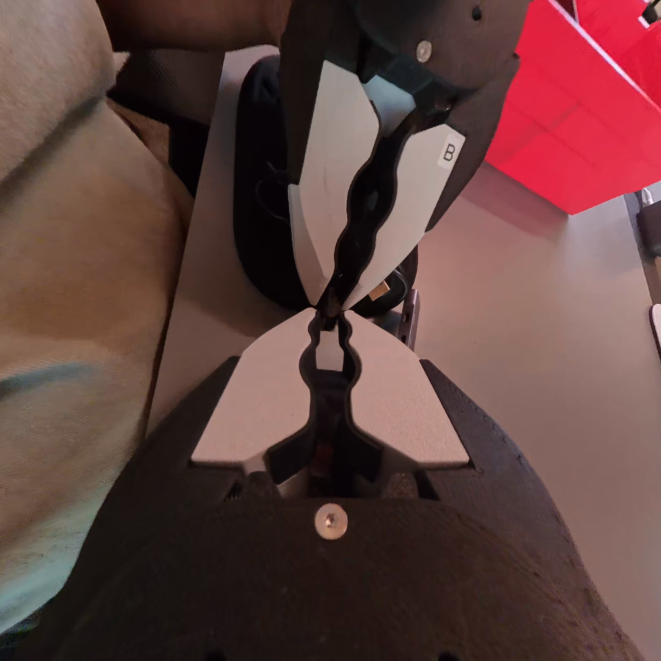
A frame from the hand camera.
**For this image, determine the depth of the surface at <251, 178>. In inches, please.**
around 6.2 in

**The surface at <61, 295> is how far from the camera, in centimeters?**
around 11.1 cm

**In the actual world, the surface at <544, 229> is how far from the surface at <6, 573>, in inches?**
around 18.2 in

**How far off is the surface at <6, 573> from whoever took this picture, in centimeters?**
around 10.4 cm

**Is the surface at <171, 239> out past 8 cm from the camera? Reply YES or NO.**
YES

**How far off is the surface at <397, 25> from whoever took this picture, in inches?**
around 3.7 in

